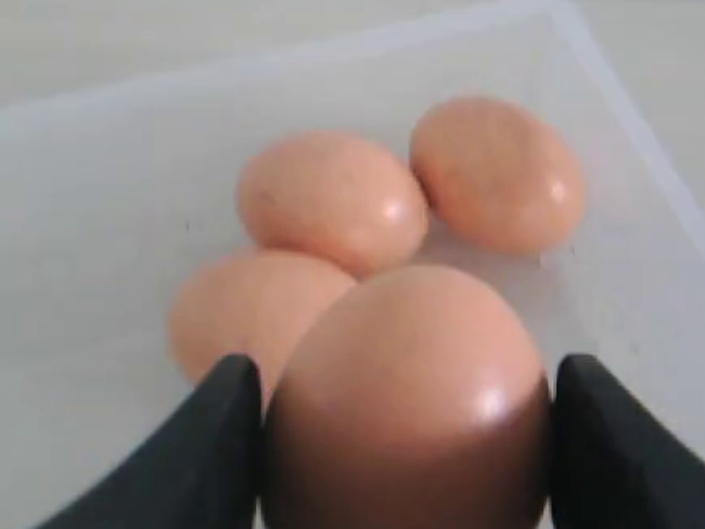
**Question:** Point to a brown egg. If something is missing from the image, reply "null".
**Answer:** (407, 446)

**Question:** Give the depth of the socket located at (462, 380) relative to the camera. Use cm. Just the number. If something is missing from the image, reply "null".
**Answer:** null

